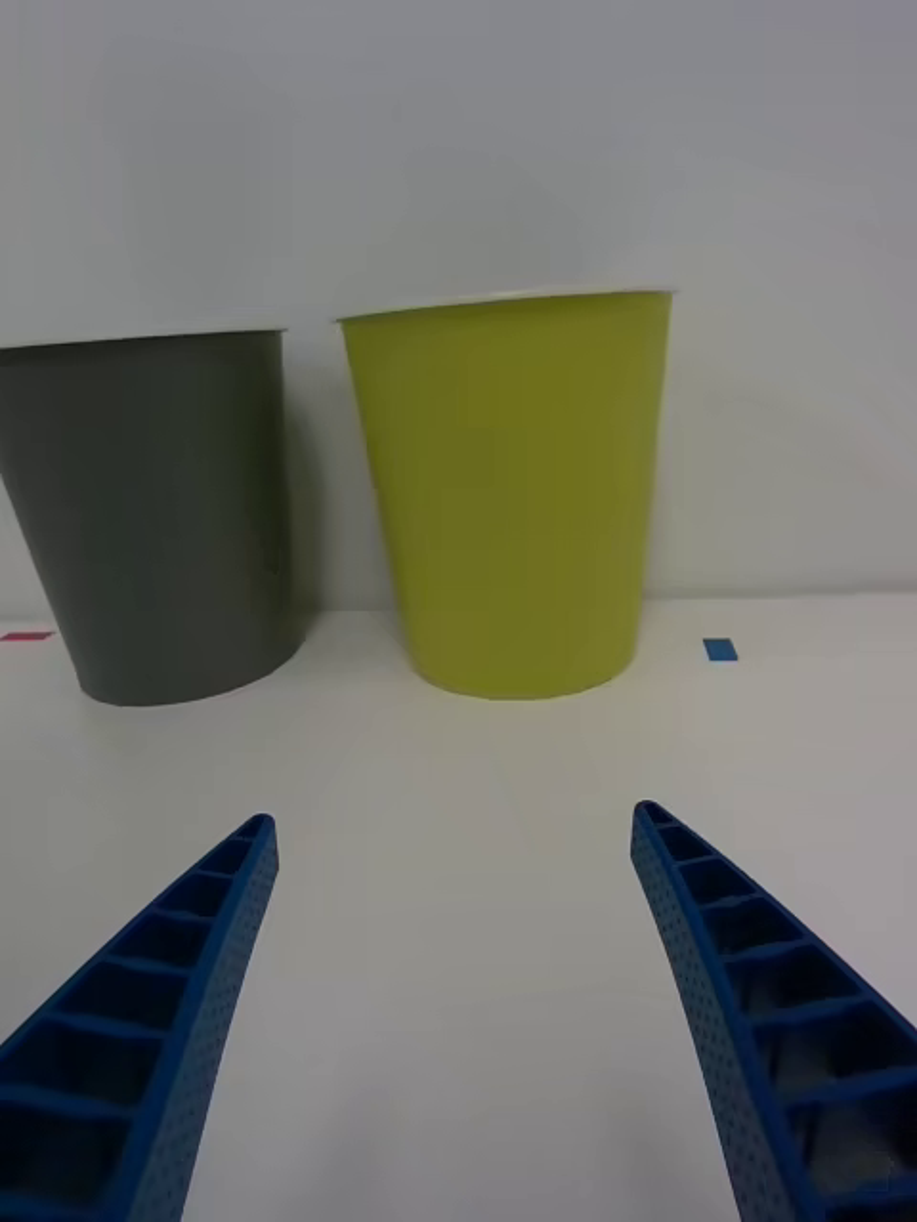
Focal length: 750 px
(1) Width across the yellow-green bin seen at (514,482), please. Measure in cm. A rough figure will do.
Solution: I'd say 17 cm.
(2) What distance is there between the gray bin seen at (157,516) and the yellow-green bin seen at (514,482)? Measure in cm. A rough figure will do.
Solution: I'd say 21 cm.
